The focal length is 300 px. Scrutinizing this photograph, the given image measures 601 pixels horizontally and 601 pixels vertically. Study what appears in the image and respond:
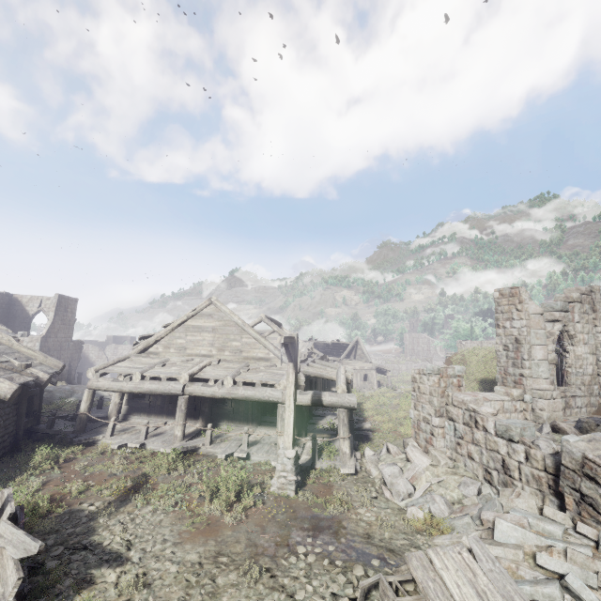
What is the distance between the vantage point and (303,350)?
21.3 metres

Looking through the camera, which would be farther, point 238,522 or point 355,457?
point 355,457

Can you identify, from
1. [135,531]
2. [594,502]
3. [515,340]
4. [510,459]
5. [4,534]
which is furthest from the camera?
[515,340]

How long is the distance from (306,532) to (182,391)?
741 centimetres

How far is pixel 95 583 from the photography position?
18.2 feet

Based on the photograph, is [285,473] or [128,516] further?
[285,473]

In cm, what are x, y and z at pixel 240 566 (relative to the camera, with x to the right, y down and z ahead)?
(-116, 517, 584)

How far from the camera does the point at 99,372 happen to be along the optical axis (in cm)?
1327

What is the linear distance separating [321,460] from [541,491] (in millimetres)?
6549

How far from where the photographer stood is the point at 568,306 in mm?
13828

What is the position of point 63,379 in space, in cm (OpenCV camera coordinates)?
(-2394, 801, 3034)

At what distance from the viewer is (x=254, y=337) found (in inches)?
584

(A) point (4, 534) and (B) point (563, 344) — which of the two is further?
(B) point (563, 344)

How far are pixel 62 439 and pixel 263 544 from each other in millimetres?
10709

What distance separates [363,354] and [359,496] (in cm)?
3032

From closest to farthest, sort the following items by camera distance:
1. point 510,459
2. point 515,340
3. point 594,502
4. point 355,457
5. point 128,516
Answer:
1. point 594,502
2. point 128,516
3. point 510,459
4. point 355,457
5. point 515,340

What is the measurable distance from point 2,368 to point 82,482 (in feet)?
18.8

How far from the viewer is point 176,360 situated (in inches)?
591

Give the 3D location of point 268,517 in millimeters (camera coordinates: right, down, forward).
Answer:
(-844, 5666, 7832)

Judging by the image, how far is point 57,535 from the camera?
6.81m

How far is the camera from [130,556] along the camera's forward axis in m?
6.27

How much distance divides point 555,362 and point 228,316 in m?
15.0

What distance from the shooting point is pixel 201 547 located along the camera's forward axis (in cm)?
661
